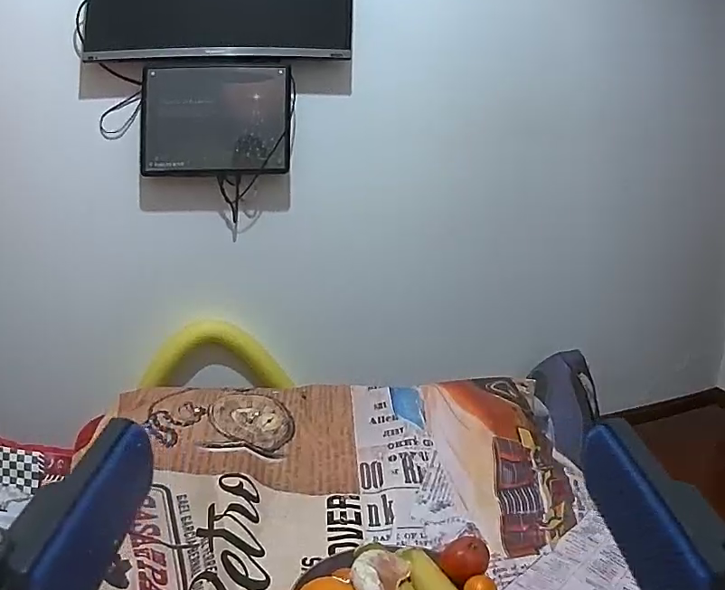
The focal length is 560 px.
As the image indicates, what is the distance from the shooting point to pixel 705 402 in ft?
6.950

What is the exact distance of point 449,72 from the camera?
1539 millimetres

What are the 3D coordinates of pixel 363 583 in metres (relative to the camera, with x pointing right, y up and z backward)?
(0.000, -0.239, -0.418)

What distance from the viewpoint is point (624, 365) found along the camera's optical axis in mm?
1950

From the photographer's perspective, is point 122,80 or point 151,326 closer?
point 122,80

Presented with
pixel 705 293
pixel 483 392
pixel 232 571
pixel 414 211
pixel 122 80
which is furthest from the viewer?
pixel 705 293

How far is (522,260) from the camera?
1.730 meters

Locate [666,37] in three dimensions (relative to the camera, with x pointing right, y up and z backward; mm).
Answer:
(1145, 955, -1700)

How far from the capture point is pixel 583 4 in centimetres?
159.3

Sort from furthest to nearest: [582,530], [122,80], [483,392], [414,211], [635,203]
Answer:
[635,203], [414,211], [122,80], [483,392], [582,530]

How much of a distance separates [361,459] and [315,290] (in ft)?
2.862

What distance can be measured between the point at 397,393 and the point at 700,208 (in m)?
1.699

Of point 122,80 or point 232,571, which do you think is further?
point 122,80

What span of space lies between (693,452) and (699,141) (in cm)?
119.9

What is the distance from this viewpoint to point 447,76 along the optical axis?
153.8 cm

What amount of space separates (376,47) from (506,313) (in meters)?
0.919

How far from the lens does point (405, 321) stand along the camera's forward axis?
65.81 inches

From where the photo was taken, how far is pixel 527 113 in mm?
1627

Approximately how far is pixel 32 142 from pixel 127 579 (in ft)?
4.187

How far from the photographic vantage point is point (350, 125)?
150.4 centimetres

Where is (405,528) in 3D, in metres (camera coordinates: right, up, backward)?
(0.050, -0.278, -0.618)

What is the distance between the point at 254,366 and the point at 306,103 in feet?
2.460

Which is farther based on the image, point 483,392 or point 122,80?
point 122,80
